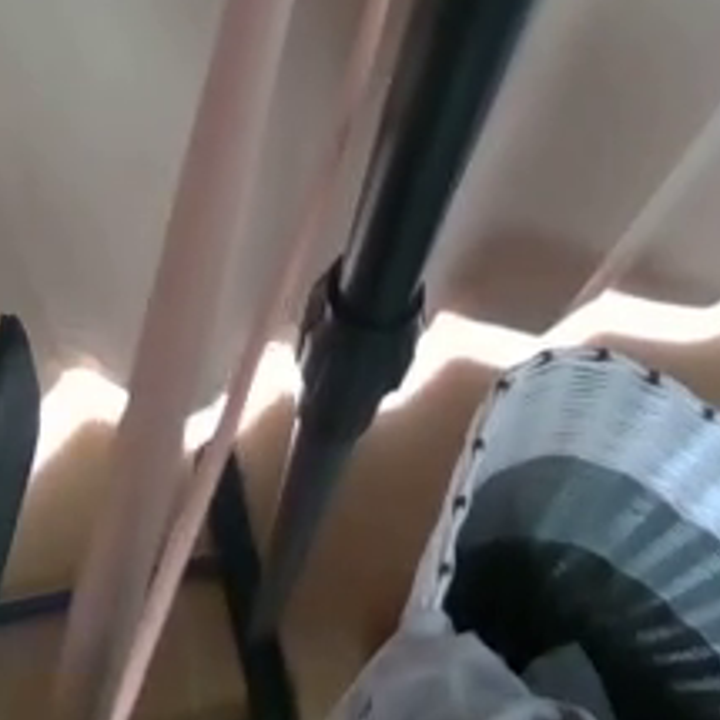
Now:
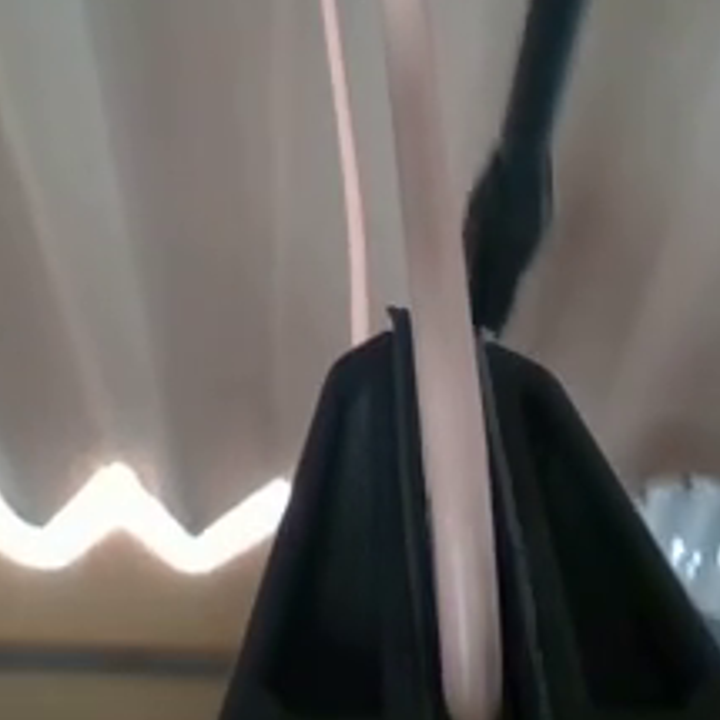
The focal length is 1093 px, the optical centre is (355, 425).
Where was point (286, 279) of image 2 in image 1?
[29, 190]
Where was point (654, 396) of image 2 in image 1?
[475, 201]
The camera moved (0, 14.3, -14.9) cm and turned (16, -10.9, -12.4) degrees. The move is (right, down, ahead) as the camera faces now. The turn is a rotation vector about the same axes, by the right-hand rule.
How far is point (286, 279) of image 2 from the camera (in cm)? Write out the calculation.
Match in image 1: (29, 190)
Lens distortion: small
Corrected for the turn = (29, 190) rotated by (-16, 10.9, 12.4) degrees = (273, 461)
Parallax in y = 461 - 279 = 182 px
Pixels from centre = 461 - 425 = 36 px
Depth = (focal length * move down - pixels from centre * move ahead) / parallax = (1093 * 14.3 - 36 * (-14.9)) / 182 = (15629.9 - (-536.4)) / 182 = 16166.3 / 182 = 88.8 cm
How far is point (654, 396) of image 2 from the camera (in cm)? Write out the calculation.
Match in image 1: (475, 201)
Lens distortion: small
Corrected for the turn = (475, 201) rotated by (-16, 10.9, 12.4) degrees = (703, 560)
Parallax in y = 560 - 396 = 164 px
Pixels from centre = 560 - 425 = 135 px
Depth = (focal length * move down - pixels from centre * move ahead) / parallax = (1093 * 14.3 - 135 * (-14.9)) / 164 = (15629.9 - (-2011.5)) / 164 = 17641.4 / 164 = 107.6 cm
